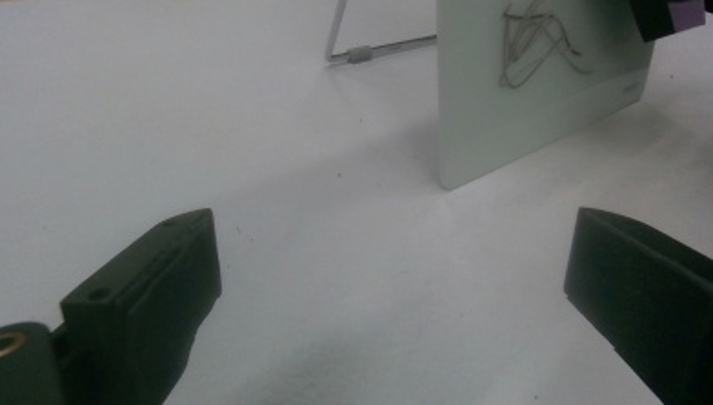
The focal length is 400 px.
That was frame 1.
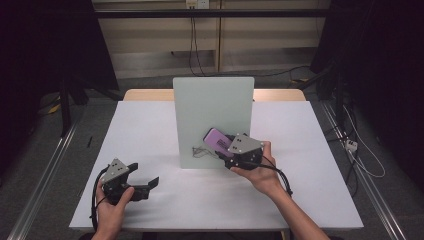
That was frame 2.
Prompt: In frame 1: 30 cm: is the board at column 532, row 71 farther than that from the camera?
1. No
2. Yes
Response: 1.

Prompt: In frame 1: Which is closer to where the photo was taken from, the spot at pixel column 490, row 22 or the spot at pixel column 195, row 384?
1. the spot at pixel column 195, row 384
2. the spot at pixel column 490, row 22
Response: 1.

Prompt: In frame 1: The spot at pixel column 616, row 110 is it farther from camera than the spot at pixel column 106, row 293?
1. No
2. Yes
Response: 2.

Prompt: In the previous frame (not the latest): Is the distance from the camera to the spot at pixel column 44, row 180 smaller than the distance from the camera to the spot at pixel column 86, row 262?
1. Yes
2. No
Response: 2.

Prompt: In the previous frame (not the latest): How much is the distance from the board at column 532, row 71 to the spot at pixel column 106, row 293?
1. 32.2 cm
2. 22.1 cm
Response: 2.

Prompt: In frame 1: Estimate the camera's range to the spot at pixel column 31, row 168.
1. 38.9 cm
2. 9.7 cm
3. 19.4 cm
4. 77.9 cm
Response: 3.

